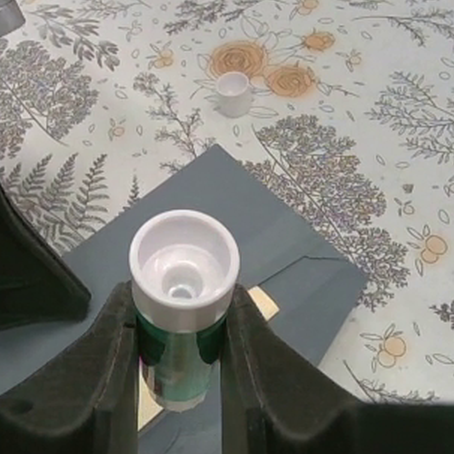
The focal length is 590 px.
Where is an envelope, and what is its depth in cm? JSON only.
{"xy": [315, 286], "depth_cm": 30.2}
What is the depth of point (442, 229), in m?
0.306
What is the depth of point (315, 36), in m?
0.394
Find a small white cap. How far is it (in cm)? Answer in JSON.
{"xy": [235, 95], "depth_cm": 35.5}
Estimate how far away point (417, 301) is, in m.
0.289
